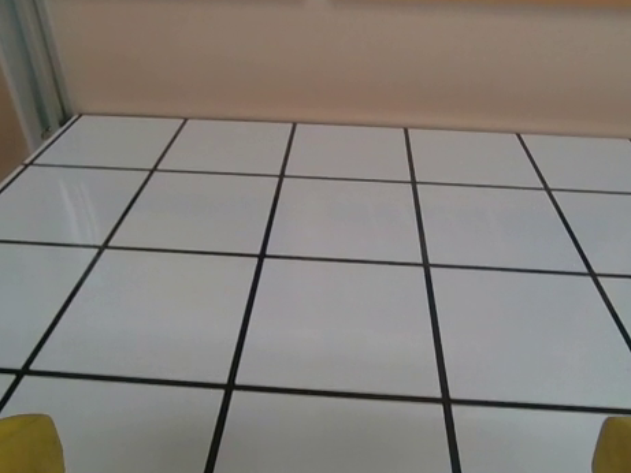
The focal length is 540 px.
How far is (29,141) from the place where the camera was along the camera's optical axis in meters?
0.513

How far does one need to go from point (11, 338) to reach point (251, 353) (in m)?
0.123

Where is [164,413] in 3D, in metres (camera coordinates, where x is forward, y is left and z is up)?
(0.238, 0.067, -0.078)

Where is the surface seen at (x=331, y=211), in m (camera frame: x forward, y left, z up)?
(0.376, -0.011, 0.017)

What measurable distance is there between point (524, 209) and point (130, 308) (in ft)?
0.881

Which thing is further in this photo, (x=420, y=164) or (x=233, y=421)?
(x=420, y=164)

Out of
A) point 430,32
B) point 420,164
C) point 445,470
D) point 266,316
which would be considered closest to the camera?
point 445,470

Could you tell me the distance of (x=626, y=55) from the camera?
0.480 m

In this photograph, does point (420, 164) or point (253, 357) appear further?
point (420, 164)

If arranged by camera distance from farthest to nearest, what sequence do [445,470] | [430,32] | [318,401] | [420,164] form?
[430,32] > [420,164] > [318,401] > [445,470]

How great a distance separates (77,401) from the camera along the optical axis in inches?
9.55

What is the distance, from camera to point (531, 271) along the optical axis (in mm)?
323

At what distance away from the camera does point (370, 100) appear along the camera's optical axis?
52.3cm

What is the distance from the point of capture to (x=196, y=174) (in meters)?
0.416

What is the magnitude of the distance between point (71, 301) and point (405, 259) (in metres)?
0.194

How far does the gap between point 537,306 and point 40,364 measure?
259 mm

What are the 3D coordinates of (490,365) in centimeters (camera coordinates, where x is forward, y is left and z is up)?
(26.2, -8.6, -6.3)

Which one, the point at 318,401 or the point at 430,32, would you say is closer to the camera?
the point at 318,401

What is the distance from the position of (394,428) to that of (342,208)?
17.8 cm

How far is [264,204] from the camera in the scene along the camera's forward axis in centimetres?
38.1

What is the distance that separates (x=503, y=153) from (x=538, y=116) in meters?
0.100

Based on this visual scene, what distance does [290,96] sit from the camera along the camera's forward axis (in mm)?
528

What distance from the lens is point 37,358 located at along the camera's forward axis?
0.863ft
